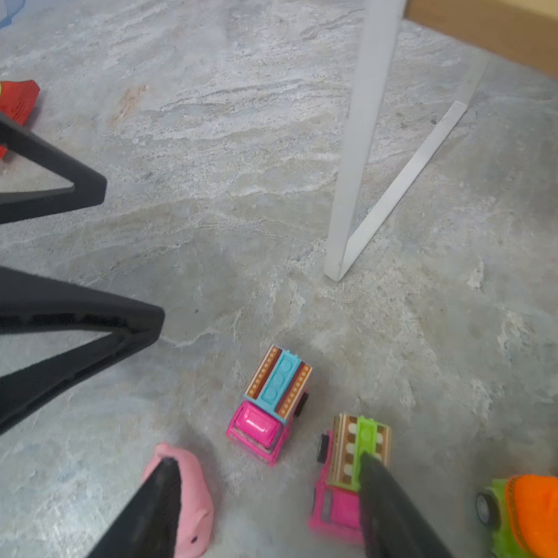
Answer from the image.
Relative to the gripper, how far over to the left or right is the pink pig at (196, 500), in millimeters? 33 millimeters left
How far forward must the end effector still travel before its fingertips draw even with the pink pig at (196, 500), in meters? 0.043 meters
